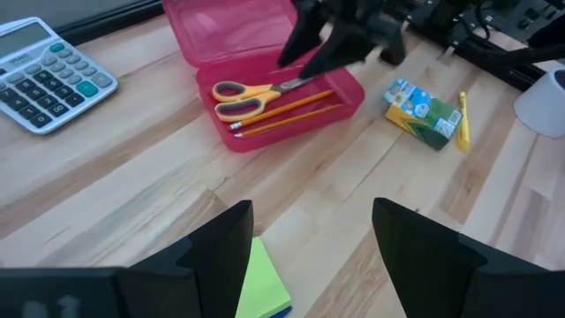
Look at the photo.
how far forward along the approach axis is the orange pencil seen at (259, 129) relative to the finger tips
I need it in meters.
0.290 m.
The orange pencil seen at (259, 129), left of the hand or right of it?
Left.
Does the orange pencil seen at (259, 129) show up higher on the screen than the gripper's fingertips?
Yes.
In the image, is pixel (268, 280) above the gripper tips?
No.
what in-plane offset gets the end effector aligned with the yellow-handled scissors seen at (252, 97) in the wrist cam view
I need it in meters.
Left by 0.060 m, up by 0.002 m.
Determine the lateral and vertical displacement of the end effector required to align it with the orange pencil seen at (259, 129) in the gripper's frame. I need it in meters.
Left by 0.046 m, down by 0.037 m.
